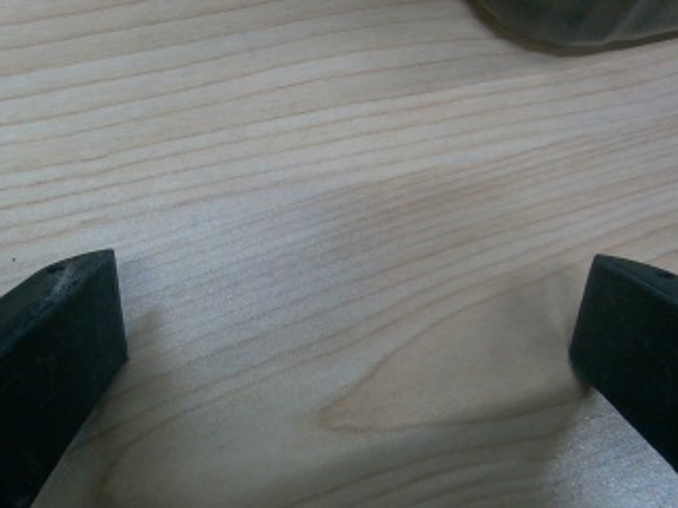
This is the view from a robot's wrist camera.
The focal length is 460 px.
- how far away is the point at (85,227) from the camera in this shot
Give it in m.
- About 0.105 meters from the camera.
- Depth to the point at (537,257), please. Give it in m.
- That's 0.110 meters.
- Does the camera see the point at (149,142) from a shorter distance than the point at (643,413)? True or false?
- false
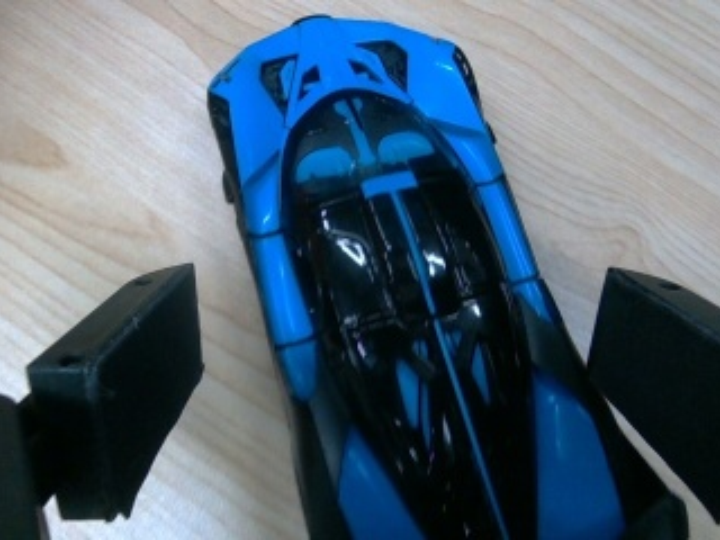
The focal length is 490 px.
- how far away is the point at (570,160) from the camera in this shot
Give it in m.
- About 0.147 meters from the camera.
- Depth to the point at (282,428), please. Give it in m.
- That's 0.118 meters.
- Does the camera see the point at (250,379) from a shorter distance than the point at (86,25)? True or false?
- true
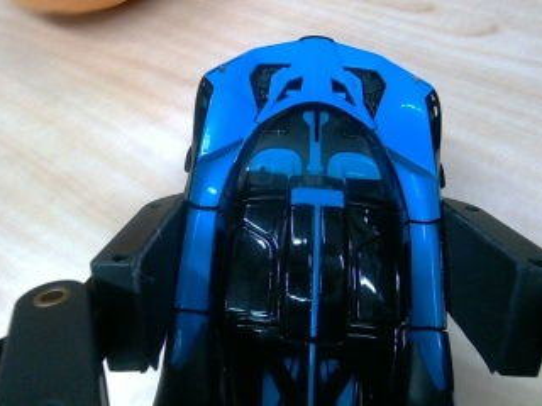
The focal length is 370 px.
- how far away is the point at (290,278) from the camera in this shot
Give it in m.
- About 0.072 meters from the camera.
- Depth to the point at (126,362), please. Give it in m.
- That's 0.067 meters.
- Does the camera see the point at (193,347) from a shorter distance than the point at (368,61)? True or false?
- true
